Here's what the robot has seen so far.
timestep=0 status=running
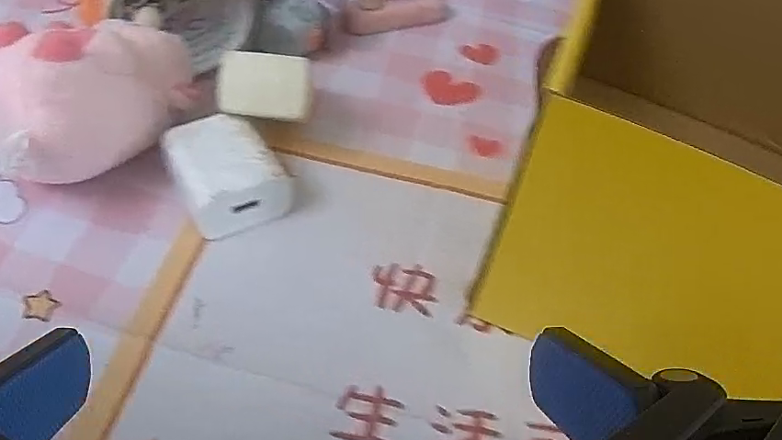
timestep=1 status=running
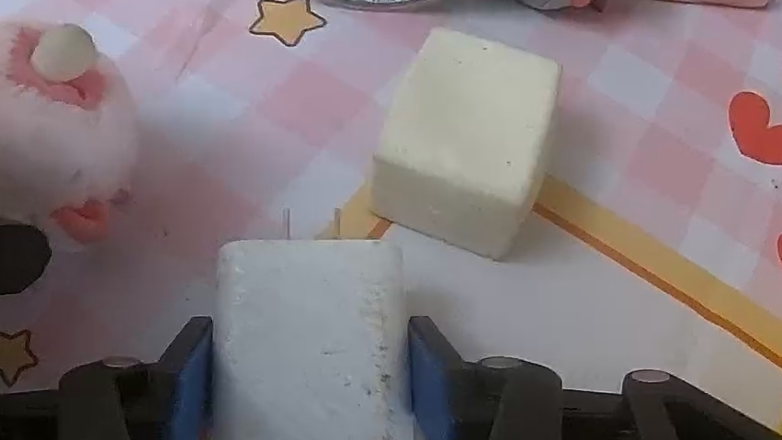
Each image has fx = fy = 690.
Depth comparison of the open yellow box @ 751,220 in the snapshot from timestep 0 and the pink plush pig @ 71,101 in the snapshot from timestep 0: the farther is the pink plush pig.
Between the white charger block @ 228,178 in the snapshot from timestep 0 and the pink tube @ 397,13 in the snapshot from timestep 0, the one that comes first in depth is the white charger block.
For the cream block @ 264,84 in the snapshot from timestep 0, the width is 31mm.
